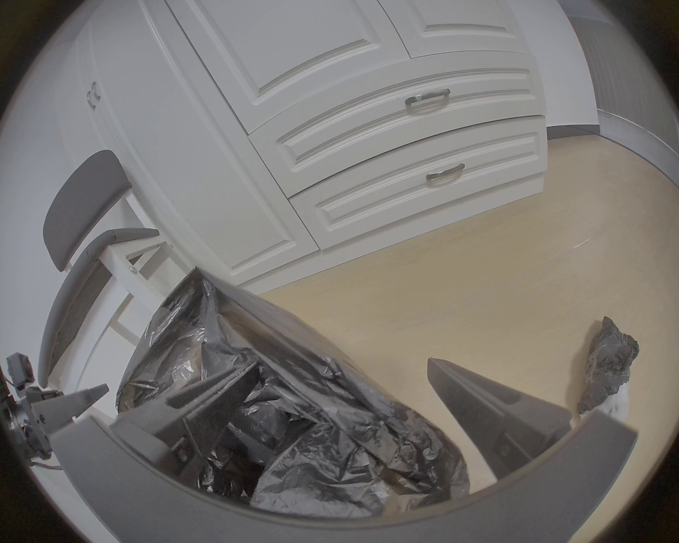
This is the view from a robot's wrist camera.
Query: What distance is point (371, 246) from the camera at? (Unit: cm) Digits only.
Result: 55.2
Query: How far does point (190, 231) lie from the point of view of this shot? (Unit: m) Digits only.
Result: 0.491
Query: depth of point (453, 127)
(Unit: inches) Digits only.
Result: 12.3
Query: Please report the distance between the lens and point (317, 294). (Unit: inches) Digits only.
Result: 21.6
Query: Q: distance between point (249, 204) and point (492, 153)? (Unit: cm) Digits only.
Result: 66.5
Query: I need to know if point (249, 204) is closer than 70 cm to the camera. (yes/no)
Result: Yes
